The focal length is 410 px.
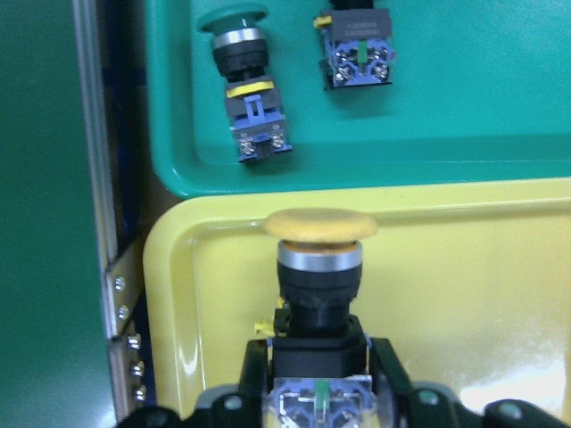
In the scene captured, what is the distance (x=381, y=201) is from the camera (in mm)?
238

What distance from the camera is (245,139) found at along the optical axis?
0.218 m

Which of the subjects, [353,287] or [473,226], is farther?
[473,226]

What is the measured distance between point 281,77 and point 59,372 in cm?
19.2

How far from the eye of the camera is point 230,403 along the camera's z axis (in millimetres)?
107

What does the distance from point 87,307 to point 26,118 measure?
8.5cm

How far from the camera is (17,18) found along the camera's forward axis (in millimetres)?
162

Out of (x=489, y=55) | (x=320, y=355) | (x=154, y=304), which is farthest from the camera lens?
(x=489, y=55)

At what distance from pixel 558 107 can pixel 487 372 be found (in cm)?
19.0

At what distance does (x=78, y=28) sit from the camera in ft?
0.542

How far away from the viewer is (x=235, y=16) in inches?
8.04

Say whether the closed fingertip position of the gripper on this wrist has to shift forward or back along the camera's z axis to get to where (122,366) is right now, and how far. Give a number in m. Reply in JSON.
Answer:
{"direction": "forward", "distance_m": 0.034}

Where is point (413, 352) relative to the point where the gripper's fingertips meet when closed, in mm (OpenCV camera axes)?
(77, 39, 130)

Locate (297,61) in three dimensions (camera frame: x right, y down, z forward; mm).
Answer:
(6, -90, 244)

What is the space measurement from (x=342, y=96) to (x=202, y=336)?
0.175 metres

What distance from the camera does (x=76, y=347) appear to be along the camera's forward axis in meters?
0.190

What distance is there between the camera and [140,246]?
0.247m

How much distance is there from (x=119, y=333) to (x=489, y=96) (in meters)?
0.254

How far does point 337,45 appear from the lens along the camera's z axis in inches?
8.54

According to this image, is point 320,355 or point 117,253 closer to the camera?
point 320,355

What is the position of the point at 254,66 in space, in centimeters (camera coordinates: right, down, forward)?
(-1.7, -7.6, 21.4)

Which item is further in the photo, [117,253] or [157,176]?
[157,176]

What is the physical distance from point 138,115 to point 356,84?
0.410 ft

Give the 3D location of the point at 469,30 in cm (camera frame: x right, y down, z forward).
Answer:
(11.1, -11.2, 25.3)

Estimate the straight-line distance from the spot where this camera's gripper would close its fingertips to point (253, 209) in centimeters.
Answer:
9.7

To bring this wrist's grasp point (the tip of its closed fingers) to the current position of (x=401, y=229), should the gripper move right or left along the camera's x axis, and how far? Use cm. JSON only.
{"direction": "right", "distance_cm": 6.3}

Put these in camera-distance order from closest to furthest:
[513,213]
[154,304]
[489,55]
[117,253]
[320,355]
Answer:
[320,355] < [117,253] < [154,304] < [489,55] < [513,213]
